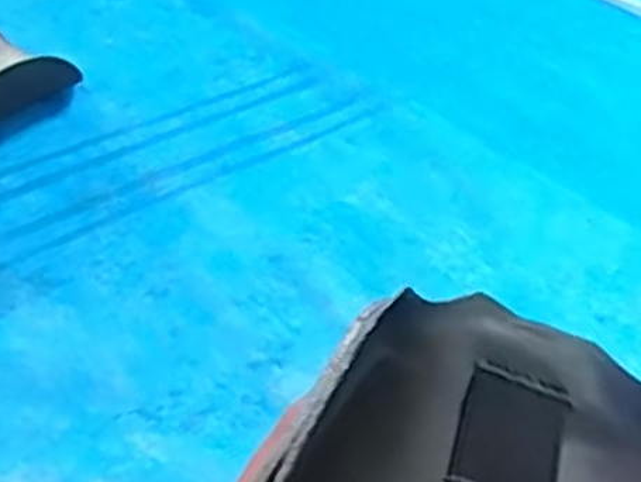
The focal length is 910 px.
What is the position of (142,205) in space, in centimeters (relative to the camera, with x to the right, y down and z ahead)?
(-10.3, -2.1, 53.8)

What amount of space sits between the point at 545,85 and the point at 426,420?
0.510m

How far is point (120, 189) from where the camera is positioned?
549 mm

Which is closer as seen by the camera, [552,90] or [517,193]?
[517,193]

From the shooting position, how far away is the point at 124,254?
499 millimetres

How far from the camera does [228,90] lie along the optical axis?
654 mm

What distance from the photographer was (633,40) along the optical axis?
747 millimetres

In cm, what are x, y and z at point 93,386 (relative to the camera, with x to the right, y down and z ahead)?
(-10.4, 6.7, 42.5)

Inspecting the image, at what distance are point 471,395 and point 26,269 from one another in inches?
12.95

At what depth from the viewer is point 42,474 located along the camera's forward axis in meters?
0.379

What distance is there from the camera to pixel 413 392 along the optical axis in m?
0.211

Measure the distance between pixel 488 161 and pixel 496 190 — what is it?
3.4 centimetres

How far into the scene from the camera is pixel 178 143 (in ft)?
1.958

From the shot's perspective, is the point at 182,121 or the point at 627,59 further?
the point at 627,59

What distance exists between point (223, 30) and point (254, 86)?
8.6 cm

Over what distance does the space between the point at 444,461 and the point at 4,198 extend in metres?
0.403

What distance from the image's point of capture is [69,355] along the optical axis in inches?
17.37

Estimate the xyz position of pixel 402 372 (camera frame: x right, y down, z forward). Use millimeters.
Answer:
(19, 30, 209)

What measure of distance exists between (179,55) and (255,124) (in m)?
0.108

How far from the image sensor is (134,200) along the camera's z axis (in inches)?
21.30
